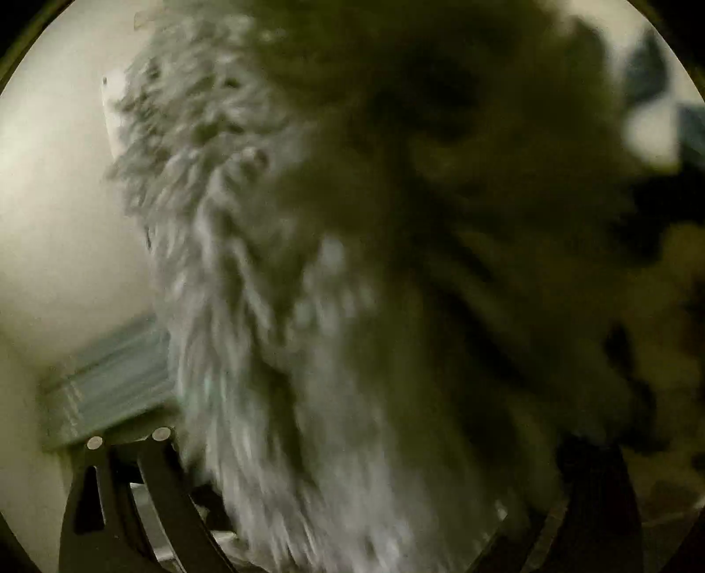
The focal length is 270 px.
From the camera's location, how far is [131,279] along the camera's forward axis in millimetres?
1420

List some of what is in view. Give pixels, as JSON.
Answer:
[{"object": "pale wall", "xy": [57, 199]}, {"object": "pants", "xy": [264, 353]}]

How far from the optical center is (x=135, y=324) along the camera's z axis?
1.593m

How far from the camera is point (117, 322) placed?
4.868ft

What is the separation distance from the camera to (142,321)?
1.624m

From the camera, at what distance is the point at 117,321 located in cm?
147.8
